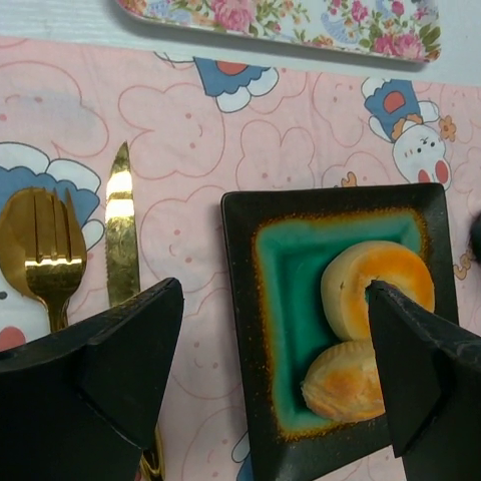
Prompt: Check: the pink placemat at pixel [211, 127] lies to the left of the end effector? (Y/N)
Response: Y

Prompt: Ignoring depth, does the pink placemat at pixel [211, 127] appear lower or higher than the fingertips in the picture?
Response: higher

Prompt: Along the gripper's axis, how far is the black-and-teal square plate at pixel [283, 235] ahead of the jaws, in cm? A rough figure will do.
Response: 10 cm

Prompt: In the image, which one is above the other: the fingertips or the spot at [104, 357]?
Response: the fingertips

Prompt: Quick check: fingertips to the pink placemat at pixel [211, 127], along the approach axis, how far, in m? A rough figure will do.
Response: 0.16 m

